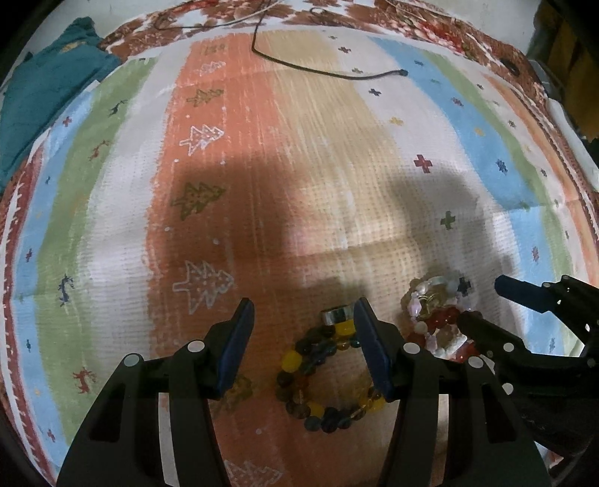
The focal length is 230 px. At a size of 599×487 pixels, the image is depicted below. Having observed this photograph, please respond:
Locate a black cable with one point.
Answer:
[318,71]

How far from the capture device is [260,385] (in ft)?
0.386

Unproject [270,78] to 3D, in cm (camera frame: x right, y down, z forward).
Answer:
(-3.7, -18.9, 20.7)

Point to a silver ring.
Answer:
[337, 315]

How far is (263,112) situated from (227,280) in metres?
0.156

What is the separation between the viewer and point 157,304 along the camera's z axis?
127 millimetres

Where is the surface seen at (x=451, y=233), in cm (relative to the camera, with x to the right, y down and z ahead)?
(12.1, -1.1, 16.0)

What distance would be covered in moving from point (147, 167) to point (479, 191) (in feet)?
1.028

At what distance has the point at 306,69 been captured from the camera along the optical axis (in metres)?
0.217

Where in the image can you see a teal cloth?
[44, 93]

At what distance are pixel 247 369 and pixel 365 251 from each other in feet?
0.356

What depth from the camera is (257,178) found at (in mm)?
164

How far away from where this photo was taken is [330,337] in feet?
0.437

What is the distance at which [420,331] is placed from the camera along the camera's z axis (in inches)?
5.32

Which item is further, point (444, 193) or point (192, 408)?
point (444, 193)

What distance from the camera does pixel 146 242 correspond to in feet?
0.453

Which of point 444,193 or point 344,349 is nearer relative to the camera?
point 344,349

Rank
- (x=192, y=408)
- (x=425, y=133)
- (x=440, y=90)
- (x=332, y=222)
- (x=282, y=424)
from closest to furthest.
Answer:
(x=192, y=408)
(x=282, y=424)
(x=332, y=222)
(x=425, y=133)
(x=440, y=90)

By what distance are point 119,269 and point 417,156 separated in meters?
0.266

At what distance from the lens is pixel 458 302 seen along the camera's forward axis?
0.475 feet

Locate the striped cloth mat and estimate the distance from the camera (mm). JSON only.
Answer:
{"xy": [299, 150], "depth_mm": 176}
